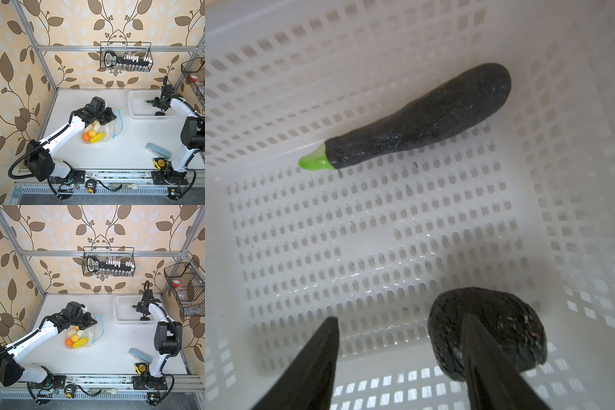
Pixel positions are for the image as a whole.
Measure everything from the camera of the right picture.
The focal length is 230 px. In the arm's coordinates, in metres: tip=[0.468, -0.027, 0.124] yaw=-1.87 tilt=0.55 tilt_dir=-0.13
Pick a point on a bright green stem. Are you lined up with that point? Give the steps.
Bright green stem: at (317, 160)
Spot straight below the gripper: (410, 270)
Offset right in the image ≈ -0.070 m
Offset up in the image ≈ 0.085 m
Image right, in the arm's axes = (cos(yaw), sin(yaw)) = (cos(-1.87), sin(-1.87)) = (-0.295, -0.956)
Image up, in the arm's axes = (-sin(yaw), cos(yaw)) = (0.956, -0.295)
Move = offset right * image right + offset up * image up = -0.070 * (-0.295, -0.956) + 0.085 * (0.956, -0.295) = (0.102, 0.042) m
New position = tip + move = (0.468, -0.027) + (0.102, 0.042) = (0.570, 0.015) m
Length of the move = sqrt(0.102^2 + 0.042^2) = 0.110 m
Lined up (within 0.02 m)? 0.110 >= 0.02, so no
